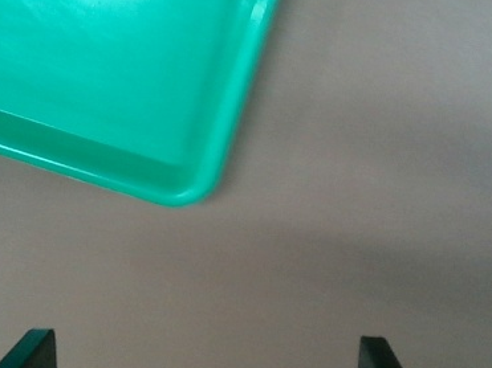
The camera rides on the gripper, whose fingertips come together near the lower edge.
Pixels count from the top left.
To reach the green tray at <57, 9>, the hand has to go left.
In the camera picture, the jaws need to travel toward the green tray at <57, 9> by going up.
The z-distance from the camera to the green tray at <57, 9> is 0.317 metres.
